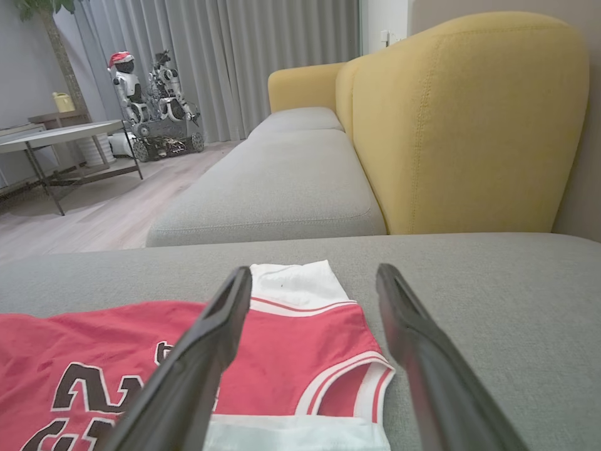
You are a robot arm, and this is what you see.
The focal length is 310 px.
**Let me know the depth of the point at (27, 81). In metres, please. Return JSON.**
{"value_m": 2.70}

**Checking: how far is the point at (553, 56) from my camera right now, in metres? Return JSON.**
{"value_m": 0.47}

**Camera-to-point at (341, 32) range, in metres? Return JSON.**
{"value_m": 3.35}

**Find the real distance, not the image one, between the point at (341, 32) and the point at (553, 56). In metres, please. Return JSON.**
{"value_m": 3.37}

